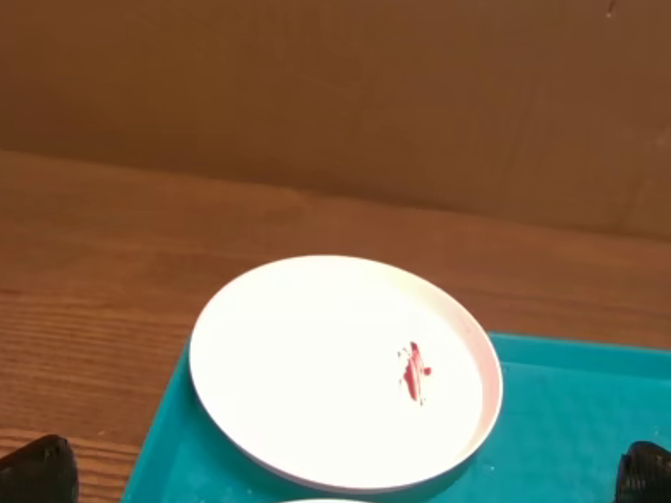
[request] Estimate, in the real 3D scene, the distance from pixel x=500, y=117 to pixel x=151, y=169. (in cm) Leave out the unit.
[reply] 39.1
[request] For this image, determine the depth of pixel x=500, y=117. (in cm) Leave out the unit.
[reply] 56.6
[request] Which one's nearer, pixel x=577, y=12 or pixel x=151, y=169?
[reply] pixel x=577, y=12
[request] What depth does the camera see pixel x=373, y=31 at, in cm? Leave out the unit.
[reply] 53.9
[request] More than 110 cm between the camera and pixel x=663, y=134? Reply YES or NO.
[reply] NO
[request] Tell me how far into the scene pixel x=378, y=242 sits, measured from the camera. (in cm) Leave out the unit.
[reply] 52.5
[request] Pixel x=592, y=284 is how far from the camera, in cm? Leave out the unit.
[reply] 50.3
